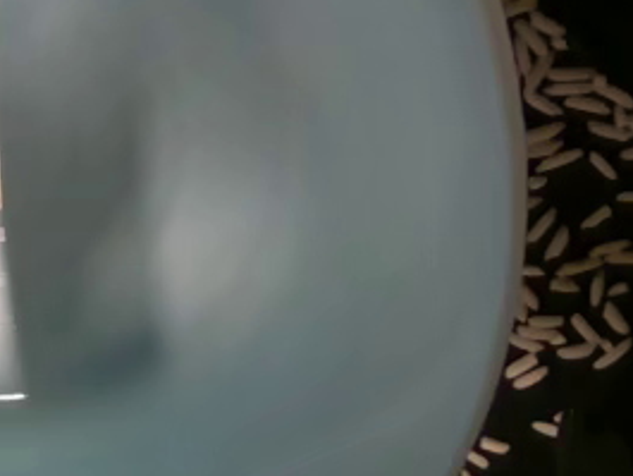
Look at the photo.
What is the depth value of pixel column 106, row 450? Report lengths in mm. ~127 mm
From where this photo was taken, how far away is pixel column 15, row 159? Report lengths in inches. ~4.3 in
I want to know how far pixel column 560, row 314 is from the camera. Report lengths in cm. ~13.0 cm
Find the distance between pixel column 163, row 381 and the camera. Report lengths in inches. ~4.9 in
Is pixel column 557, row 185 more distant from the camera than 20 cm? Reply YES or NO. NO
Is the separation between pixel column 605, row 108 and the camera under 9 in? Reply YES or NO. YES
